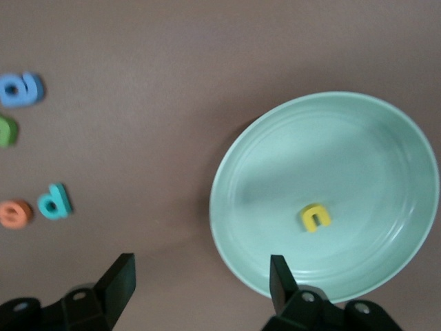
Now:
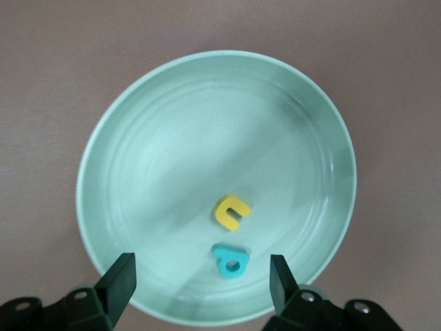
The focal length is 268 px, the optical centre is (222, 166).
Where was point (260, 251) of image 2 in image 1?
[321, 256]
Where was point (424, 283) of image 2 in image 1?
out of view
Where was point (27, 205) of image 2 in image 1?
[170, 160]
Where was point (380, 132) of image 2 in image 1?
out of view
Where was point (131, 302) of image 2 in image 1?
[221, 257]
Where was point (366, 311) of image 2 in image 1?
on the gripper
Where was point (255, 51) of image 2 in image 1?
[383, 96]
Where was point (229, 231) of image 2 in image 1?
[306, 231]
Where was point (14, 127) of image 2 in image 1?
[184, 101]
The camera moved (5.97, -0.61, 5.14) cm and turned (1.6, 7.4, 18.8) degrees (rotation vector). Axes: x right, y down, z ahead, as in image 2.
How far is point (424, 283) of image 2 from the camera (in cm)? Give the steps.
In image 1: out of view, so can't triangulate
Depth ≈ 28.1 cm
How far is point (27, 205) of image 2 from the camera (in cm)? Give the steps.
In image 1: (170, 160)
Lens distortion: small
Without the rotation = (170, 160) rotated by (-1.6, -7.4, -18.8) degrees = (136, 191)
Disparity in x = 136 − 27 = 109 px
Pixels from centre = 136 − 222 = -86 px
Depth = (focal length × move right − pixels from centre × move ahead) ÷ disparity = (268 × 5.97 − (-86) × 5.14) ÷ 109 = (1599.96 − (-442.04)) ÷ 109 = 2042 ÷ 109 = 18.7 cm
